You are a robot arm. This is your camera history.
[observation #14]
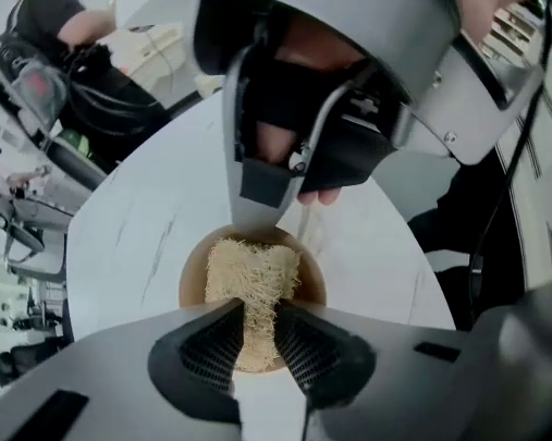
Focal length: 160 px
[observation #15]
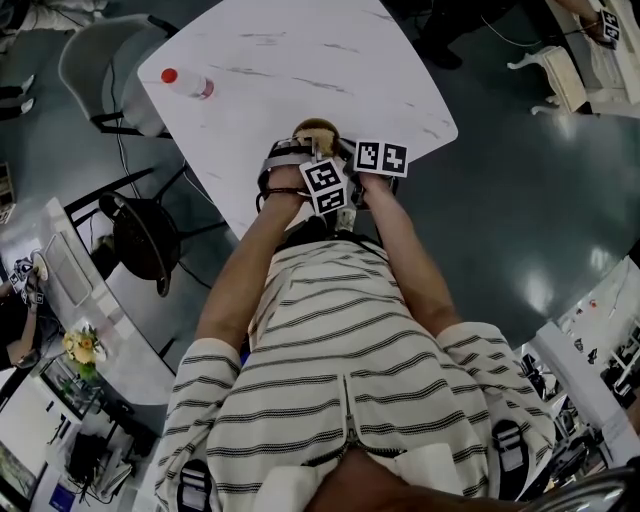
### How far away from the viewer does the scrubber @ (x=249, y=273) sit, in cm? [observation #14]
Approx. 10.0 cm.

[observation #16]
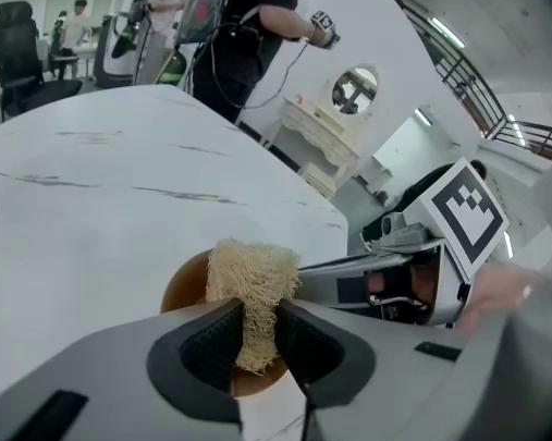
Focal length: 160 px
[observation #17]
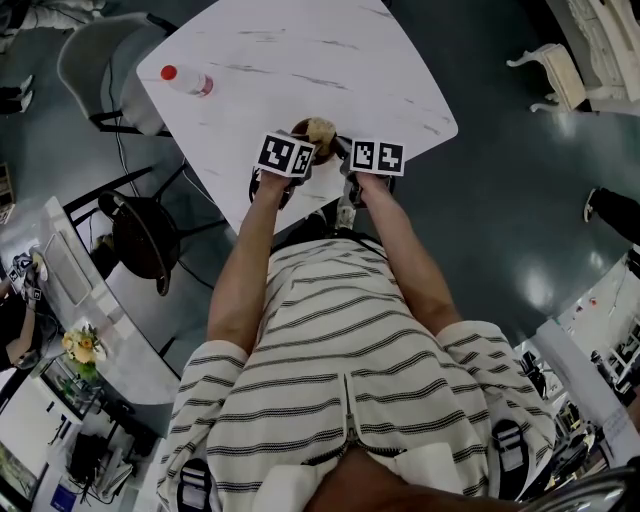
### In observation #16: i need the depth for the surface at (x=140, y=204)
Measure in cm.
Approx. 15.9 cm.

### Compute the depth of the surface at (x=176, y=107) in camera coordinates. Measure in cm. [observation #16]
Approx. 31.4 cm.

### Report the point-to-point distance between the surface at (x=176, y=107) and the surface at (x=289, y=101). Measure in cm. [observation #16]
Approx. 148.9 cm.

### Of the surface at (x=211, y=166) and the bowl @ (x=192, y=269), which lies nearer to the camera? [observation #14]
The bowl @ (x=192, y=269).

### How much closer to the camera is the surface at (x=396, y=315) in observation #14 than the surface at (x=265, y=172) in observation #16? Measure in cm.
19.8 cm.

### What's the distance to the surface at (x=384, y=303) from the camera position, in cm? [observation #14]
Approx. 15.5 cm.

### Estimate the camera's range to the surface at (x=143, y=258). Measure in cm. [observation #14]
Approx. 19.5 cm.

